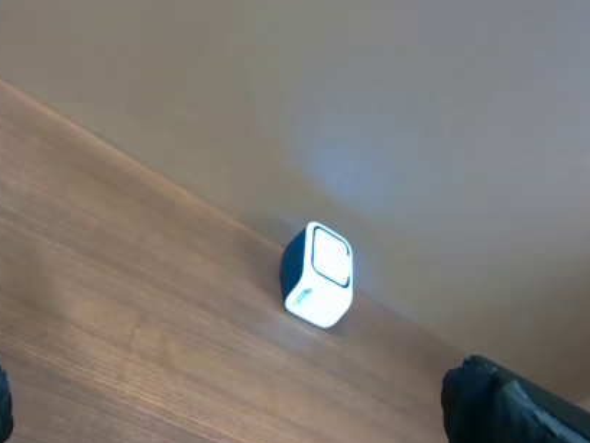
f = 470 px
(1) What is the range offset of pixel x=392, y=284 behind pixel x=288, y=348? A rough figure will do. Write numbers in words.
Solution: twenty-five centimetres
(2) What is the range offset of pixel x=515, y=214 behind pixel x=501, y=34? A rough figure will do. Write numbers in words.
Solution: sixteen centimetres
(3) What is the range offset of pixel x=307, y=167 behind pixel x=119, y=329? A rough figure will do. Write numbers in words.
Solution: twenty-seven centimetres
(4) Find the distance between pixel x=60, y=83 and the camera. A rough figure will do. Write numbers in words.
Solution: fifty-nine centimetres
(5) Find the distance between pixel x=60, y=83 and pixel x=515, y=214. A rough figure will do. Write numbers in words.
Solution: seventy centimetres
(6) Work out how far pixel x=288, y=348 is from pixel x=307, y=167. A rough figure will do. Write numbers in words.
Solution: twenty-six centimetres
